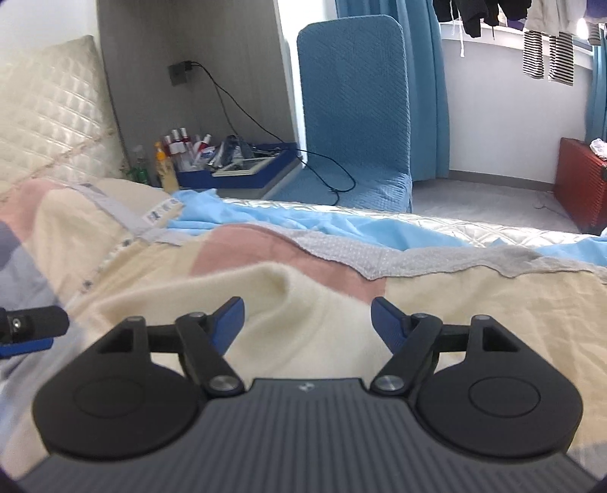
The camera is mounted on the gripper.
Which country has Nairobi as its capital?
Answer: Kenya
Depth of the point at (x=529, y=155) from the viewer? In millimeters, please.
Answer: roughly 1336 mm
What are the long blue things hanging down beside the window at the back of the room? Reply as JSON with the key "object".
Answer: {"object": "curtains"}
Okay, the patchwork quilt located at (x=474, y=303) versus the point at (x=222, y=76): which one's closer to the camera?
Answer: the patchwork quilt located at (x=474, y=303)
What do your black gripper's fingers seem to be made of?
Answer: Mostly black plastic
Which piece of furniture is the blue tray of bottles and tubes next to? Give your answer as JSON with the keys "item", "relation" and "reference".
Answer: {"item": "blue tray of bottles and tubes", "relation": "next to", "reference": "bed"}
